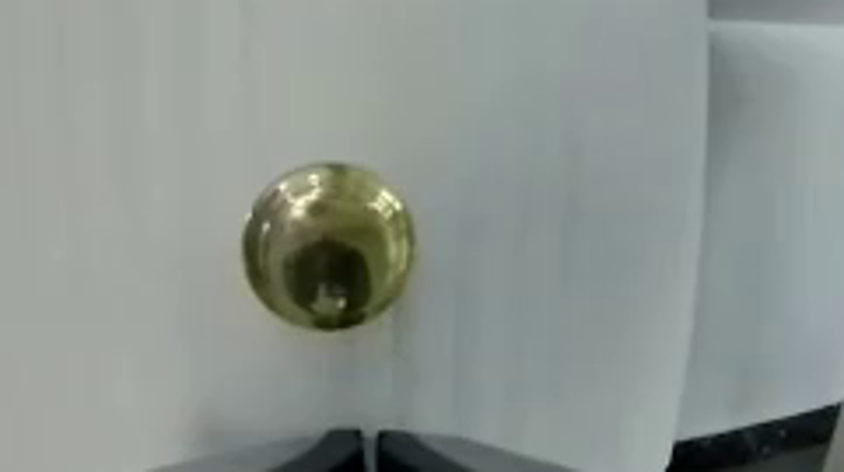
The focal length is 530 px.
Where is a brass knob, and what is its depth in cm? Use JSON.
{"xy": [327, 232], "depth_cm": 10.8}
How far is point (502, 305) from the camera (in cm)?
11.9
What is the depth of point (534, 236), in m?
0.119
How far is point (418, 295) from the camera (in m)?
0.115
